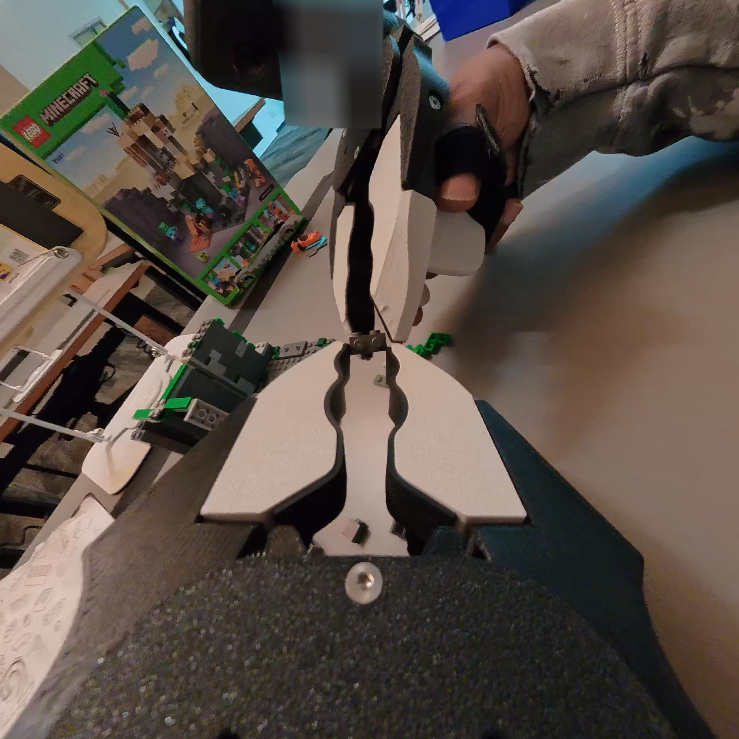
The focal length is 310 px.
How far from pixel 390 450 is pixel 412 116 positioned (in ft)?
0.40

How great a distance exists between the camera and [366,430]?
219mm

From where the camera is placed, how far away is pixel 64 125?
1.049ft

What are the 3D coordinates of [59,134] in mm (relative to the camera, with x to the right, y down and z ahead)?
(-320, -242, 320)

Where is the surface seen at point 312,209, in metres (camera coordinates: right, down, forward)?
(-0.094, -0.263, 0.511)

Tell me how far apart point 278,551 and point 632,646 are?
0.06 meters

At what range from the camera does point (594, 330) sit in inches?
6.87

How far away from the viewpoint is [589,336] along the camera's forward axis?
175 mm

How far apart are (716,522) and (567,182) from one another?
24.7 cm

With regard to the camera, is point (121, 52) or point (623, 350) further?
point (121, 52)

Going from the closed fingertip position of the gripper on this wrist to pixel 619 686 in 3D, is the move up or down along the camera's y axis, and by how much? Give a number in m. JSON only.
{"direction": "down", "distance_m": 0.050}

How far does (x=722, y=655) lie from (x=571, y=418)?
89 millimetres

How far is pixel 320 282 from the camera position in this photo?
0.37 metres

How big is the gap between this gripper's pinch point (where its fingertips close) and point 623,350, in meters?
0.14

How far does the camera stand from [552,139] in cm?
17.4

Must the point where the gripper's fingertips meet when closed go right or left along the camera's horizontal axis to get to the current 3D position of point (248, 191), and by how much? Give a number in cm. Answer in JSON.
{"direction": "left", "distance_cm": 17.0}

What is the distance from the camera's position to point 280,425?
8.4 centimetres

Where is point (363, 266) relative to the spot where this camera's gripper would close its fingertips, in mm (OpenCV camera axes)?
(-2, -44, 17)

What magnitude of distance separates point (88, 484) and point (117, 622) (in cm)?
49.1

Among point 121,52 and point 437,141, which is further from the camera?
point 121,52

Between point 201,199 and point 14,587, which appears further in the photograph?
point 201,199

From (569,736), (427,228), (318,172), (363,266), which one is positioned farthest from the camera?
(318,172)

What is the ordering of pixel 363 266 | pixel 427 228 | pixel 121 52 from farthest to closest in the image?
1. pixel 121 52
2. pixel 363 266
3. pixel 427 228

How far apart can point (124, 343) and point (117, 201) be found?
3.69 m

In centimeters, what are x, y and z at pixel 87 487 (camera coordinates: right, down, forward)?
(-36.0, 15.1, 39.6)

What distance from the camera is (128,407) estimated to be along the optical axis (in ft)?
1.46

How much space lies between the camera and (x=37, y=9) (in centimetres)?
302.4
